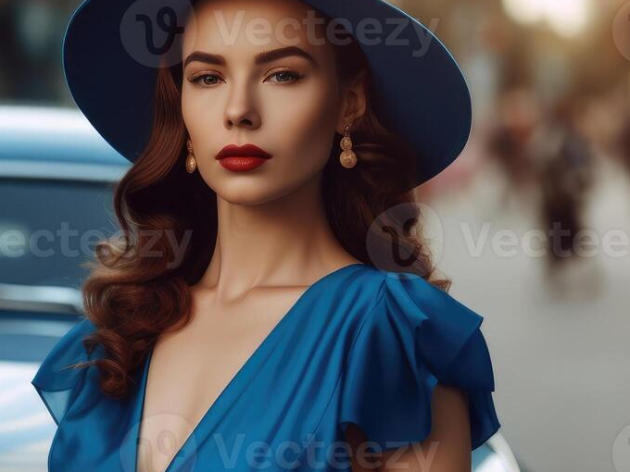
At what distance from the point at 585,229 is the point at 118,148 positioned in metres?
15.7

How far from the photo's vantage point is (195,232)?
209cm

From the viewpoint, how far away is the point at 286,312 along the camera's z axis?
6.18 feet

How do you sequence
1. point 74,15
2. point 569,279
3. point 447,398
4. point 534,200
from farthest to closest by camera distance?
point 534,200, point 569,279, point 74,15, point 447,398

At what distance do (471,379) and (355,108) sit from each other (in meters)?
0.40

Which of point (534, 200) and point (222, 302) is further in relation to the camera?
point (534, 200)

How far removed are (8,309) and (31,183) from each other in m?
0.36

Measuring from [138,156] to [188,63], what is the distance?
11.5 inches

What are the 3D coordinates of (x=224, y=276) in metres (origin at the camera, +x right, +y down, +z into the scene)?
(-0.12, 0.05, 1.97)

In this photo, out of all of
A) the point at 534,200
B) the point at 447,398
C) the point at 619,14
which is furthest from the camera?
the point at 619,14

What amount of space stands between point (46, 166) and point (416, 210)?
2053mm

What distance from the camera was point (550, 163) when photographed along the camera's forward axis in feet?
54.5

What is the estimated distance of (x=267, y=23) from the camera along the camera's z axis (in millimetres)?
1857

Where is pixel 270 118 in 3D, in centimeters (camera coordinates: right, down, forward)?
(-6, -14, 185)

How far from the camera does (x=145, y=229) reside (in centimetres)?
208

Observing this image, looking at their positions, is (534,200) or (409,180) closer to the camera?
(409,180)

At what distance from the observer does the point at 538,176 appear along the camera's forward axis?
18.6m

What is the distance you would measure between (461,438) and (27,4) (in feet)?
72.9

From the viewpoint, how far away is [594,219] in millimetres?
31128

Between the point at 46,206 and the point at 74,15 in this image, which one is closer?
the point at 74,15

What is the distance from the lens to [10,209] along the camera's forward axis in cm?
385

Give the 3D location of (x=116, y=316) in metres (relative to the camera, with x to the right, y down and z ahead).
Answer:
(-0.26, 0.11, 1.98)

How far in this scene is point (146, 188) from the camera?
6.84ft
